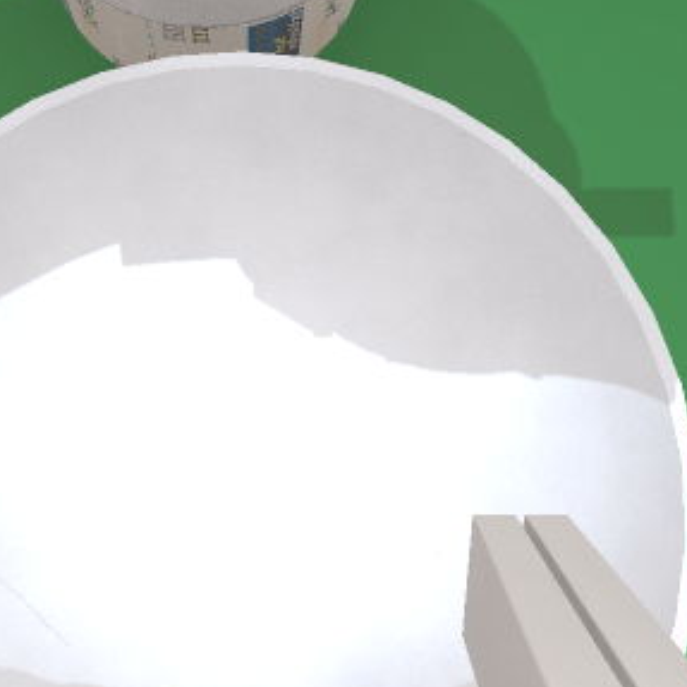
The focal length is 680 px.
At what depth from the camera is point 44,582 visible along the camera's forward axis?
144 mm

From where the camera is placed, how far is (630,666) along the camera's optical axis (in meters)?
0.064

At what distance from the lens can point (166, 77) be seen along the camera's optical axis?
0.130 metres

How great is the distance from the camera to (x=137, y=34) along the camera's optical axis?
0.515 ft

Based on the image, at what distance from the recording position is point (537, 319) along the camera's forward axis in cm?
15.0

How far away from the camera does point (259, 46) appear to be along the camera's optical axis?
164 millimetres

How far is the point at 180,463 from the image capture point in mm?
158

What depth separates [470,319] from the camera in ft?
0.522

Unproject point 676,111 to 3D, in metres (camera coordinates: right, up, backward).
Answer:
(0.091, 0.064, -0.199)
